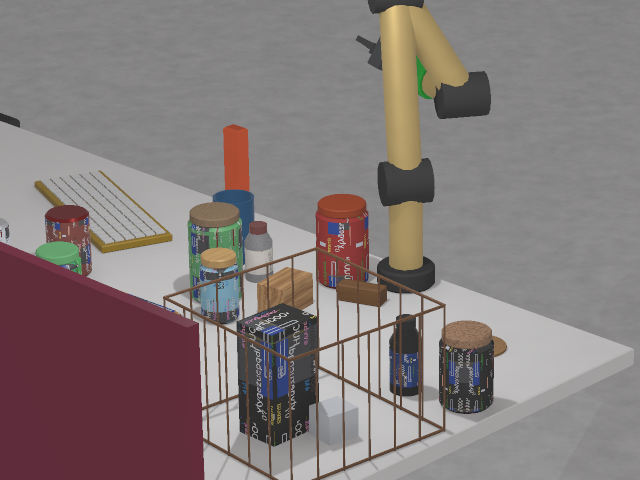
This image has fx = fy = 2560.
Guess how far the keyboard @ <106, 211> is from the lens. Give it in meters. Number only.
4.53
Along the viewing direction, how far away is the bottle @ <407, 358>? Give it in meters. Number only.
3.82
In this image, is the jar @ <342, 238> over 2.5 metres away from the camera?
Yes
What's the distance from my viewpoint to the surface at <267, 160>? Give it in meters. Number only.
6.91
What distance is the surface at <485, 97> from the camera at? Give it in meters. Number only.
4.18
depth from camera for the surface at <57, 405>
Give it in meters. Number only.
3.51
